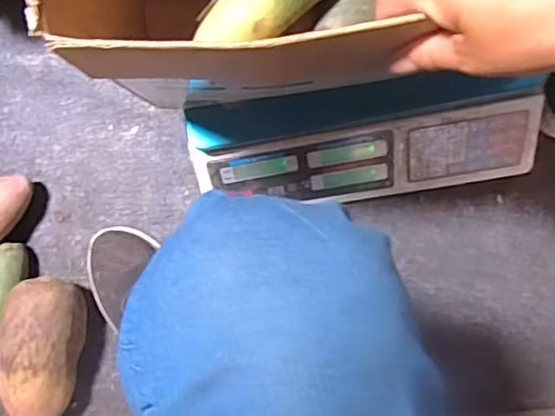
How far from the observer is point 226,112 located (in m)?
0.590

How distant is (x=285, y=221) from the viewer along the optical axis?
0.789 ft

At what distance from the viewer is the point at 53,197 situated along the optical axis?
699mm

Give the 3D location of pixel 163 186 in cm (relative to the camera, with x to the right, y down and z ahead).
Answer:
(-12.8, -2.4, 69.4)

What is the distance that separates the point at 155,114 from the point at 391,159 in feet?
0.844

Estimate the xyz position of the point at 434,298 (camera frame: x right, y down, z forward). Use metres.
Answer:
(0.163, 0.094, 0.683)

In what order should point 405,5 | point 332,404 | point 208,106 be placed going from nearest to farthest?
point 332,404 < point 405,5 < point 208,106

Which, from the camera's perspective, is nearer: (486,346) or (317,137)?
(317,137)

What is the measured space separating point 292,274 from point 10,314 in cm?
49.4

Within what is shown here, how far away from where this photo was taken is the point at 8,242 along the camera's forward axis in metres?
0.675

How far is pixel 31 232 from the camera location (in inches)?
27.64

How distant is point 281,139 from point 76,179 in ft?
0.818

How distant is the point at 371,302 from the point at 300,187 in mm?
429

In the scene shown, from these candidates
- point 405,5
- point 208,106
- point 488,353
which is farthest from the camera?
point 488,353

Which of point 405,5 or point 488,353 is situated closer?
point 405,5

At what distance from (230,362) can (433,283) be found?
50.6 cm

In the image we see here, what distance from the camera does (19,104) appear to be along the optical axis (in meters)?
0.701

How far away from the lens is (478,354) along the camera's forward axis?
673 mm

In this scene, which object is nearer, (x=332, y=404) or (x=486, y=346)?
(x=332, y=404)

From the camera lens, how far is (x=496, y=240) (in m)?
0.677

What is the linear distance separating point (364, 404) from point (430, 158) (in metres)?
0.448

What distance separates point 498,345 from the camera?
0.673m

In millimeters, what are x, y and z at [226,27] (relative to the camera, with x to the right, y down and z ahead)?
(-37, -129, 443)
